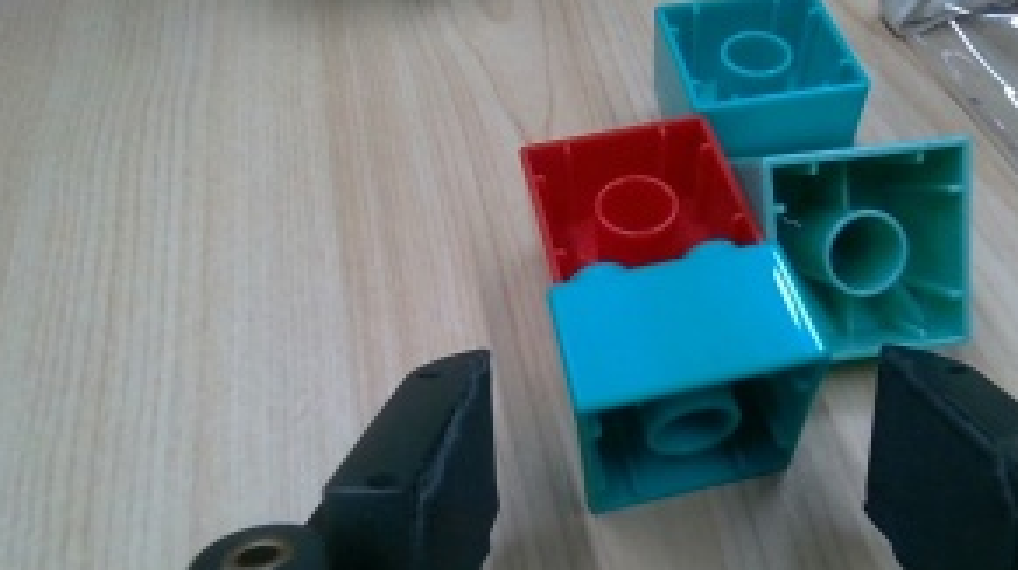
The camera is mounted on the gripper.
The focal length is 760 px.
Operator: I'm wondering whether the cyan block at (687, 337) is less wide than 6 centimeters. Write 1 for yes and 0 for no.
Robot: 1
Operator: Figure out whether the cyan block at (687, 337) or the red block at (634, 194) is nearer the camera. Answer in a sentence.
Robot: That's the cyan block.
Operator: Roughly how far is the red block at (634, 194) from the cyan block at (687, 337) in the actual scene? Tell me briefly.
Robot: Approximately 3.5 centimeters.
